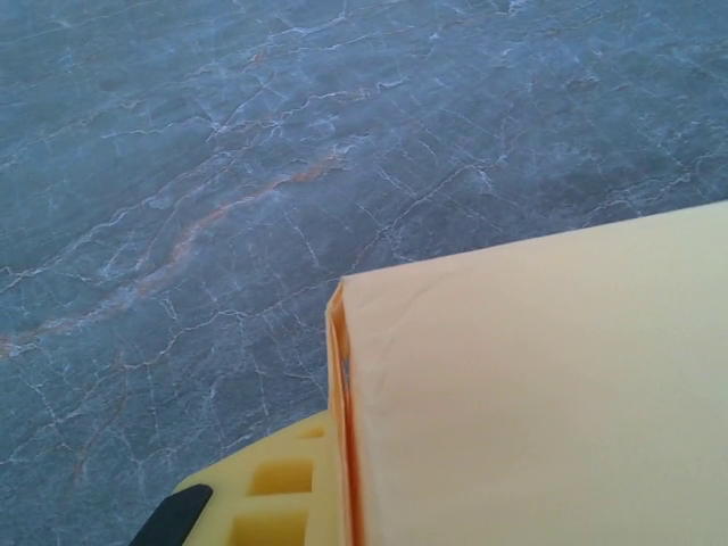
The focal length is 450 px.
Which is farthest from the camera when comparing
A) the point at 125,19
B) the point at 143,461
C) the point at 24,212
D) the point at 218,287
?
the point at 125,19

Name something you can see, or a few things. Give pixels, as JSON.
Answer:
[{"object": "box", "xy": [535, 375]}]

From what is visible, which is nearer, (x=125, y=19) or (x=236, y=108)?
(x=236, y=108)

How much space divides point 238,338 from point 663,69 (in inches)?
9.12

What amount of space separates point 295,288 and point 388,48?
0.146 m

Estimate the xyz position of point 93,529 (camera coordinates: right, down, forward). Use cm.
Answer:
(-8.0, 7.7, 13.3)

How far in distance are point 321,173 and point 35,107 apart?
0.526ft

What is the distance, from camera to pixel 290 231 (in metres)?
0.181

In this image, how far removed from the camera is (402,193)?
18.7 centimetres

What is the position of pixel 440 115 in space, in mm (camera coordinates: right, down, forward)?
(38, -74, 208)

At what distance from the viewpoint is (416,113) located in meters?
0.210

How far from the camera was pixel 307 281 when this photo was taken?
170 mm

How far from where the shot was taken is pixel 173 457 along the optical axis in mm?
142

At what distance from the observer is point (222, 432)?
145 millimetres

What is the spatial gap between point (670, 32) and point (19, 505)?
1.117 feet

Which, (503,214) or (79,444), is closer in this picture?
(79,444)

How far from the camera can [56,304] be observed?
0.172m

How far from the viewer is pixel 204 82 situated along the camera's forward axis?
0.755ft
